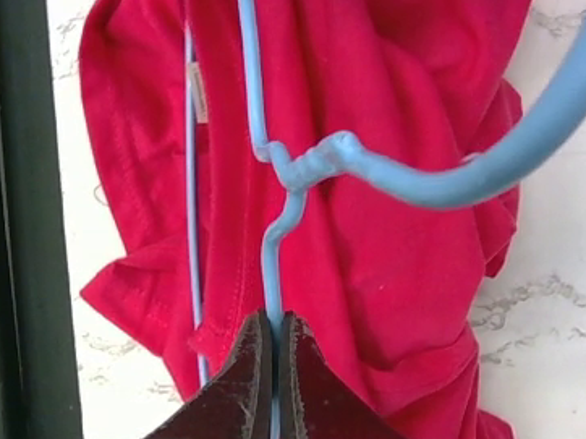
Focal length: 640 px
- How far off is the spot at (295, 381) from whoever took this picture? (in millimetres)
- Estimated at 103 millimetres.
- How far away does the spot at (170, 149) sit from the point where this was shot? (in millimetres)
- 279 millimetres from the camera.
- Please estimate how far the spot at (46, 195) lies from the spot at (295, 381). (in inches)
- Best guess: 8.9 inches.
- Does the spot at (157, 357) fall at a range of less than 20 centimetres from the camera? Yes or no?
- no
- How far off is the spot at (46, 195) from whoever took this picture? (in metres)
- The spot at (46, 195) sits about 0.294 metres away.
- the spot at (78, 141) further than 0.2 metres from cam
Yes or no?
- yes
